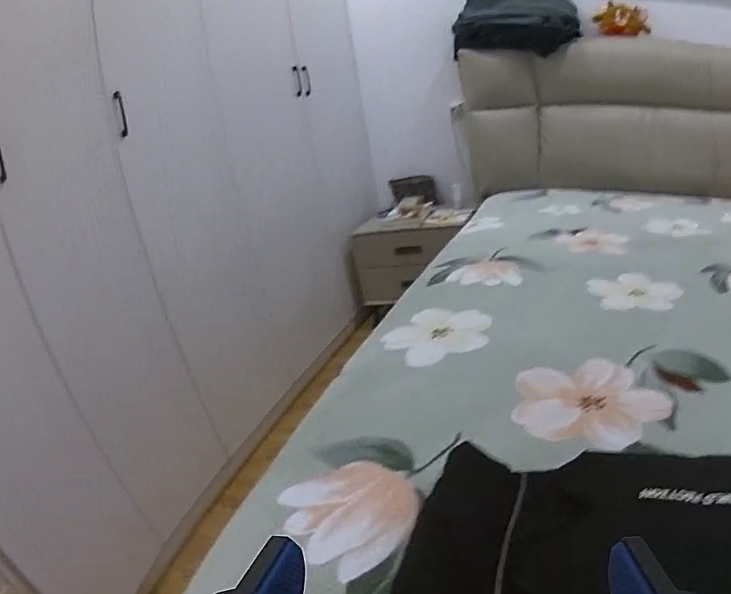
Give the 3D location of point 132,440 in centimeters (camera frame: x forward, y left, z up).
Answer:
(116.1, 63.7, -33.9)

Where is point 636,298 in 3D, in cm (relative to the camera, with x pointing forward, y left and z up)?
(82.2, -50.4, 1.4)

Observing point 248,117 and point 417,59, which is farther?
point 417,59

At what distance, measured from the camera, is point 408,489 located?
1.666 feet

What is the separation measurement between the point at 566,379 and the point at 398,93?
1924mm

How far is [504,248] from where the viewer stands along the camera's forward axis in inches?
47.78

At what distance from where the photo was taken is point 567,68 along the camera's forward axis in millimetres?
1639

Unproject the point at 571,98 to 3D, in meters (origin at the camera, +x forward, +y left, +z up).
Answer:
(1.677, -0.740, 0.808)

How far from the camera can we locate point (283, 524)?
50.0cm

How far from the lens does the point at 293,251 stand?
1841 millimetres

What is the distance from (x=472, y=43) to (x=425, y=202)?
756 millimetres

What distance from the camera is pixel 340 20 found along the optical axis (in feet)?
6.795

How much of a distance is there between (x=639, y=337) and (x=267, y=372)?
4.226ft

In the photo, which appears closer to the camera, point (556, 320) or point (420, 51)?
point (556, 320)

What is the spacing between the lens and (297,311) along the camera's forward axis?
186.5cm

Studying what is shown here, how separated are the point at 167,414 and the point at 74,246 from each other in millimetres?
541

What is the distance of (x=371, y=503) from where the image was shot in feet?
1.644

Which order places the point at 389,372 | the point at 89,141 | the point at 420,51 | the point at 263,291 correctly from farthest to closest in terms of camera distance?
the point at 420,51 → the point at 263,291 → the point at 89,141 → the point at 389,372

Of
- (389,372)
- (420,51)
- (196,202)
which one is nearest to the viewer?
(389,372)

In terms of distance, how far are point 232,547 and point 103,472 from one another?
79.4cm

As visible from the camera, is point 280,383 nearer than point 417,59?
Yes

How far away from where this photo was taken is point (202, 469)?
1385 mm

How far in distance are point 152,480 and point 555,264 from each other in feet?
3.888
